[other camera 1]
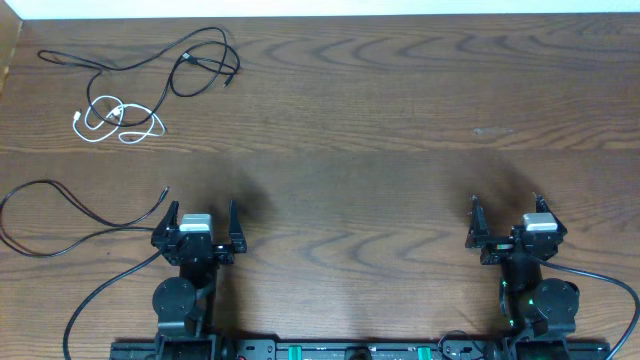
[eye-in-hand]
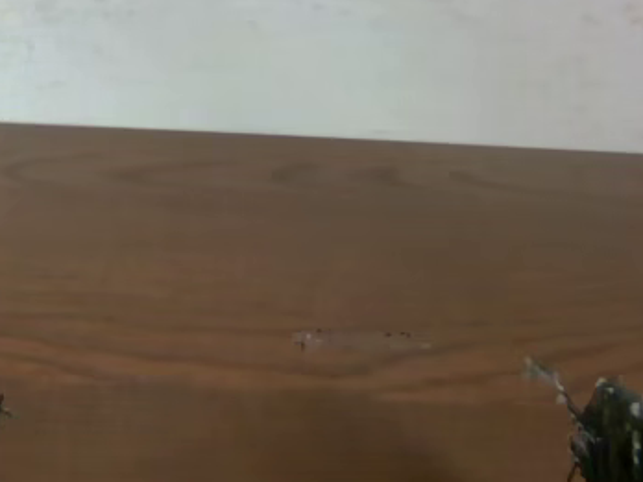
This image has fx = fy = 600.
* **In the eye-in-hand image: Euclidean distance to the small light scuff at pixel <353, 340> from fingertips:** 0.270 m
